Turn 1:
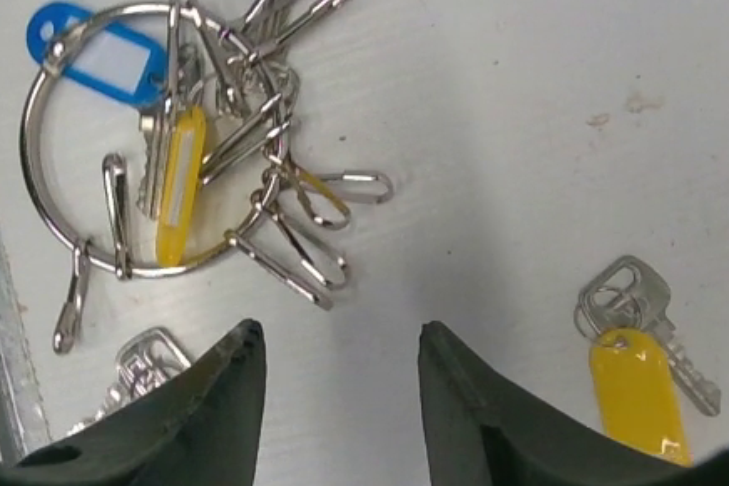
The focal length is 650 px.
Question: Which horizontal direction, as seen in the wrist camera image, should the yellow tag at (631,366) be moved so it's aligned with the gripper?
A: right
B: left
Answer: B

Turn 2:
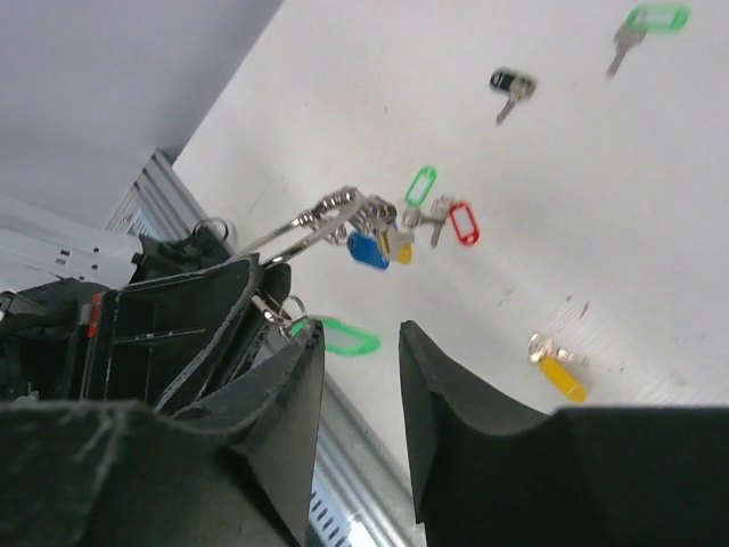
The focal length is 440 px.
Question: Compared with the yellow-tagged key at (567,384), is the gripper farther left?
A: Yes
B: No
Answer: A

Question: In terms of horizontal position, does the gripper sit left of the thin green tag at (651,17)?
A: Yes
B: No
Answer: A

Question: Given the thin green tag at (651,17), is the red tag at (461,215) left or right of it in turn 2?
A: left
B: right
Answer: A

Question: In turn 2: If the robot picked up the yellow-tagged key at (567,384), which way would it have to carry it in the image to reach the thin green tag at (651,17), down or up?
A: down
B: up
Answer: B

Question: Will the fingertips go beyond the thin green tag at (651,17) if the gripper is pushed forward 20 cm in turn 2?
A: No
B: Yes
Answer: A

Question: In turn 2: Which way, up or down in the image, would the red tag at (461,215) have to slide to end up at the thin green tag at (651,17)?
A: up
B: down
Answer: A

